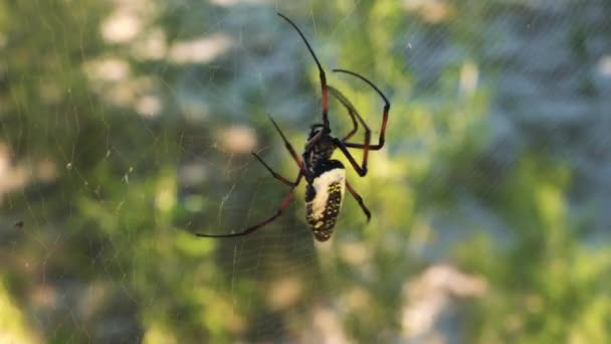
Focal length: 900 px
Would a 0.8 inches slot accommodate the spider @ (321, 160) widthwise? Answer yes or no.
no
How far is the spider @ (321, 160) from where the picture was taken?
approximately 9.4 inches
